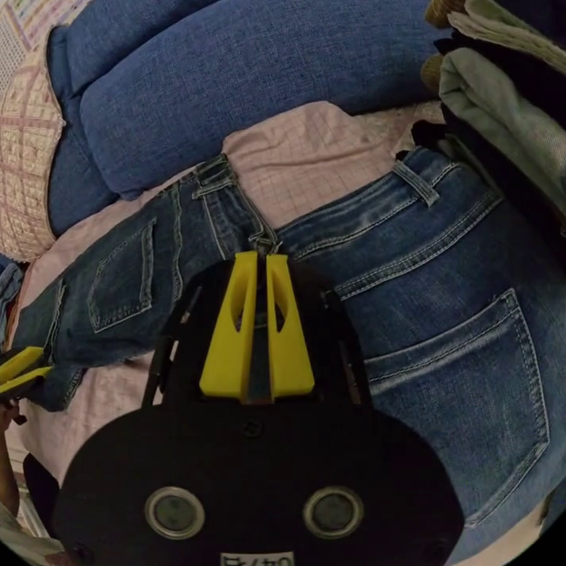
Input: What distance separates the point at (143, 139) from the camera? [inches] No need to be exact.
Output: 16
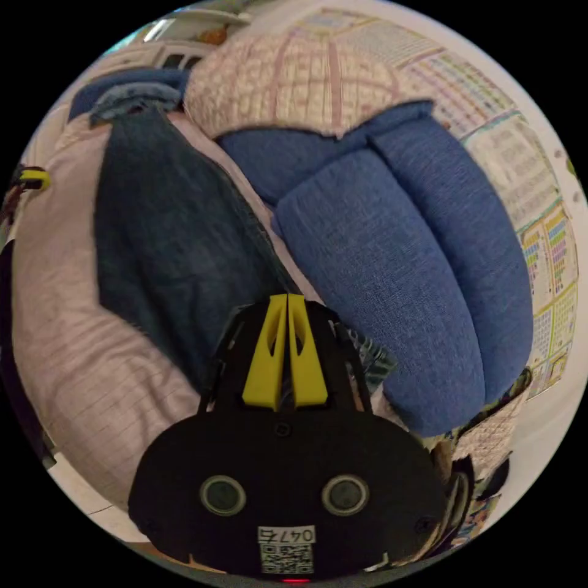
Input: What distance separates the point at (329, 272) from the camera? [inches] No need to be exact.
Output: 19
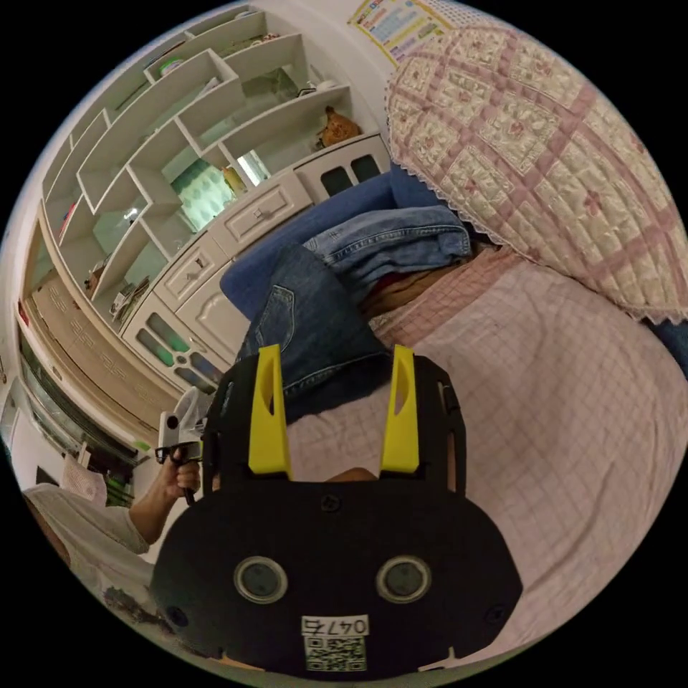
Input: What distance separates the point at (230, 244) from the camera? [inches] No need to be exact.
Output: 39
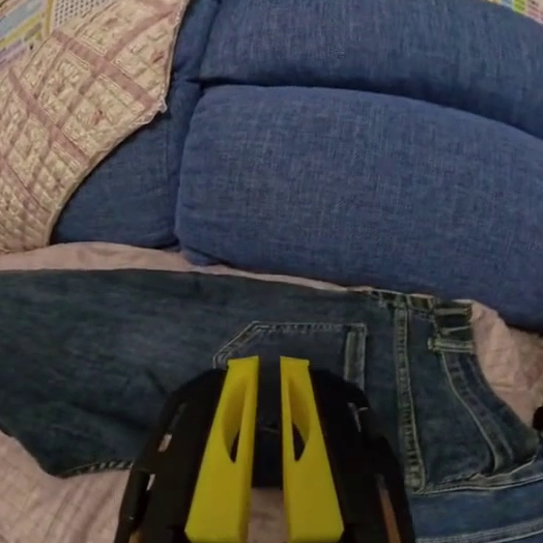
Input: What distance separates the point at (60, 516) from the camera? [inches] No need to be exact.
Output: 8
